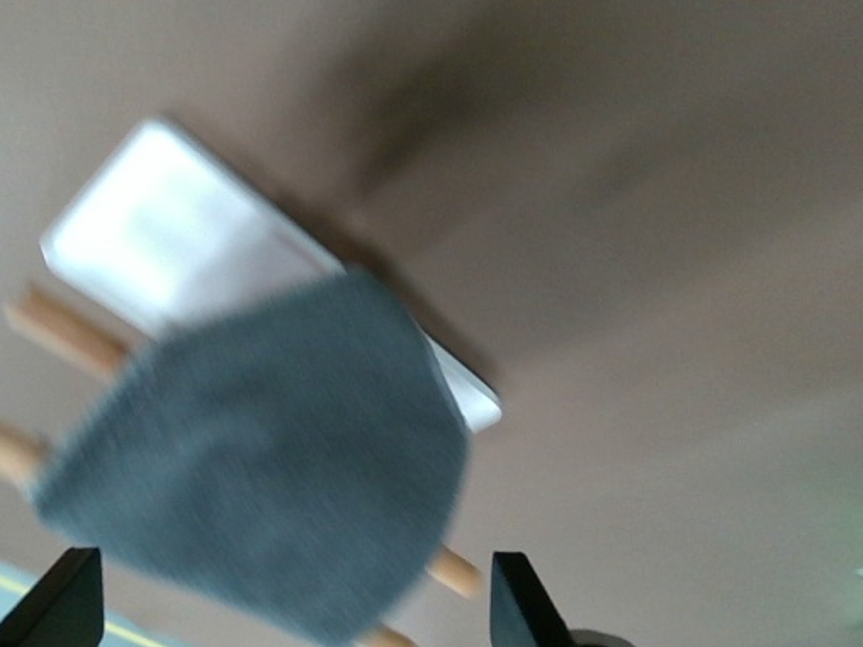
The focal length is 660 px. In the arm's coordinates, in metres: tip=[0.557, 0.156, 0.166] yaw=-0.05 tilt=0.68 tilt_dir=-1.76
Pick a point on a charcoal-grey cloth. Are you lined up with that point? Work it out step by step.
Charcoal-grey cloth: at (269, 452)
Spot straight below the gripper: (357, 183)
Offset right in the picture ≈ -0.024 m
Offset up in the picture ≈ -0.051 m
Picture right, in the arm's axes = (cos(yaw), sin(yaw)) = (cos(-0.05), sin(-0.05)) = (0.999, -0.050)
Picture up, in the arm's axes = (-sin(yaw), cos(yaw)) = (0.050, 0.999)
Move = offset right × picture right + offset up × picture up = -0.024 × (0.999, -0.050) + (-0.051) × (0.050, 0.999) = (-0.027, -0.050) m
New position = tip + move = (0.557, 0.156) + (-0.027, -0.050) = (0.530, 0.106) m
Distance to move = √((-0.027)² + (-0.050)²) = 0.057 m
Lined up (within 0.02 m)? 0.057 ≥ 0.02, so no
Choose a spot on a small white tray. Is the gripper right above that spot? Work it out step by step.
Small white tray: at (192, 247)
Spot straight below the gripper: (357, 183)
Offset right in the picture ≈ -0.079 m
Offset up in the picture ≈ -0.037 m
Picture right, in the arm's axes = (cos(yaw), sin(yaw)) = (cos(-0.05), sin(-0.05)) = (0.999, -0.050)
Picture up, in the arm's axes = (-sin(yaw), cos(yaw)) = (0.050, 0.999)
Move = offset right × picture right + offset up × picture up = -0.079 × (0.999, -0.050) + (-0.037) × (0.050, 0.999) = (-0.081, -0.033) m
New position = tip + move = (0.557, 0.156) + (-0.081, -0.033) = (0.476, 0.123) m
Distance to move = √((-0.081)² + (-0.033)²) = 0.087 m
Lined up (within 0.02 m)? 0.087 ≥ 0.02, so no
